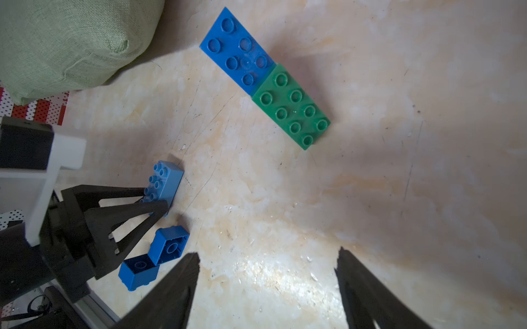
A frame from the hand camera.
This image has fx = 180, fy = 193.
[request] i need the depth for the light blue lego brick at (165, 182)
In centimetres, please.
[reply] It's 23.7 cm away.
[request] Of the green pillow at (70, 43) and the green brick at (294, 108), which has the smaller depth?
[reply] I'd say the green brick.
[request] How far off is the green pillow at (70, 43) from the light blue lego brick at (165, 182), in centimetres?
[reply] It comes to 19.8 cm.
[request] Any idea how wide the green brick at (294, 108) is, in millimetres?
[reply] About 32 mm.
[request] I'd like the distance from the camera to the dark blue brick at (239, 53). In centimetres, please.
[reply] About 14.3 cm.
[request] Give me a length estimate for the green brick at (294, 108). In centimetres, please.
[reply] I'd say 6.6 cm.
